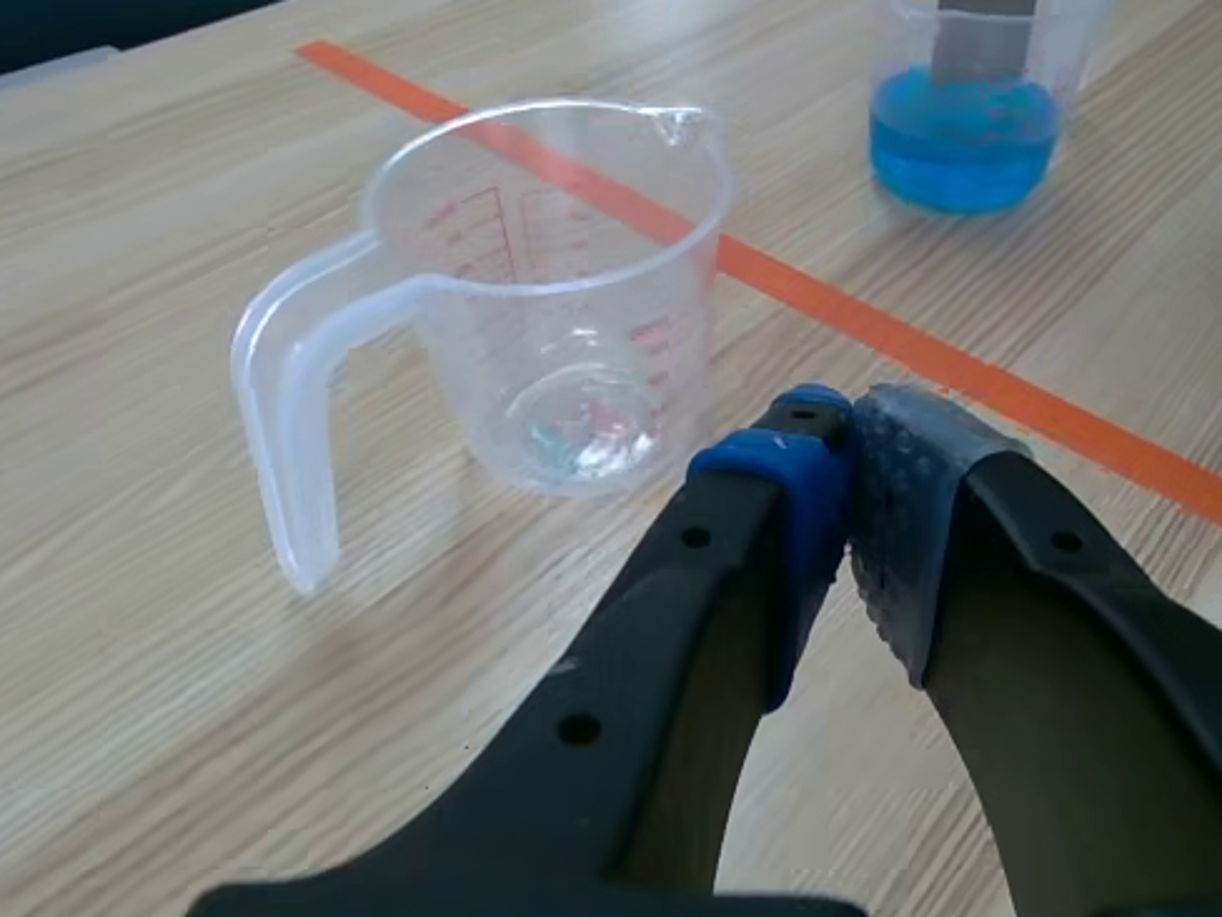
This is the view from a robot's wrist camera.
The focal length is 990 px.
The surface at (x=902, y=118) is forty millimetres above the table.
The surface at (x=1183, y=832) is one hundred fifty-one millimetres above the table.
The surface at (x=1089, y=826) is one hundred thirty-eight millimetres above the table.
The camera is two hundred fifteen millimetres above the table.
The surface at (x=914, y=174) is seventeen millimetres above the table.
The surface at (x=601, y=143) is seventy-eight millimetres above the table.
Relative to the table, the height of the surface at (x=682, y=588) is one hundred fifty millimetres.
